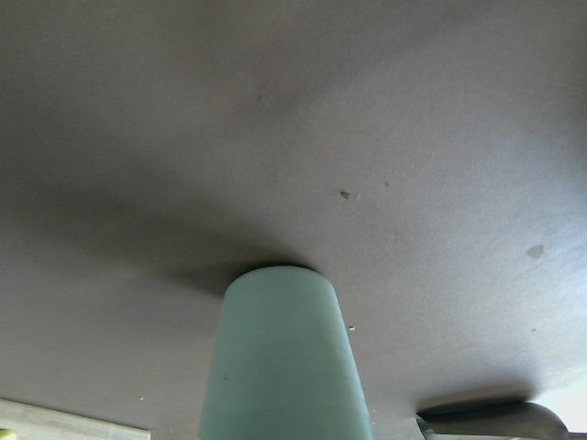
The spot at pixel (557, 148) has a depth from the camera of 157 mm.
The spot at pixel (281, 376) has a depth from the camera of 161 mm.
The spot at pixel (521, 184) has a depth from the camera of 172 mm.
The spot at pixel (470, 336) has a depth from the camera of 294 mm.
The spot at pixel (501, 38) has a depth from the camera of 121 mm.
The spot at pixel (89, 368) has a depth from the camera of 295 mm.
